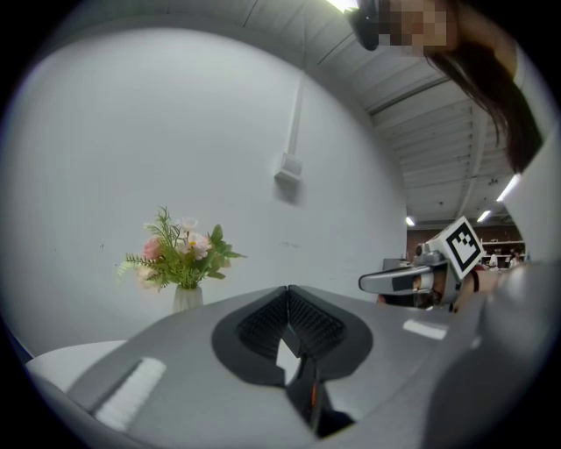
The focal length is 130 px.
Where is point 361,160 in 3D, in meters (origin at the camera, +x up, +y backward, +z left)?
(0.423, -0.774, -0.545)

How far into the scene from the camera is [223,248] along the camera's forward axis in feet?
0.851

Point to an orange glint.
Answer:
[314,393]

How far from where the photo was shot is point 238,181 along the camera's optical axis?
0.382m

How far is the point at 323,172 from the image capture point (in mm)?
565

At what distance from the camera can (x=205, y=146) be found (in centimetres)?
33.3

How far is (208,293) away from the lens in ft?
1.050

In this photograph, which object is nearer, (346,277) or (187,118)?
(187,118)

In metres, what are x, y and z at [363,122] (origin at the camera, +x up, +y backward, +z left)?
(0.907, -0.907, -0.736)

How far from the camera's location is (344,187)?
0.639m

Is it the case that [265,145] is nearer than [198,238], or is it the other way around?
[198,238]

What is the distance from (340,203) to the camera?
0.614 metres

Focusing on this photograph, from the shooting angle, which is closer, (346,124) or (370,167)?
(346,124)

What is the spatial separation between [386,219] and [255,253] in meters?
1.106

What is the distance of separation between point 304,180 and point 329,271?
411 millimetres

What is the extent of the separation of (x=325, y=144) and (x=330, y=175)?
0.567ft

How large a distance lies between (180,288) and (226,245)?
124 mm

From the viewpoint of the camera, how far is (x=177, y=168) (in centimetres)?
29.5
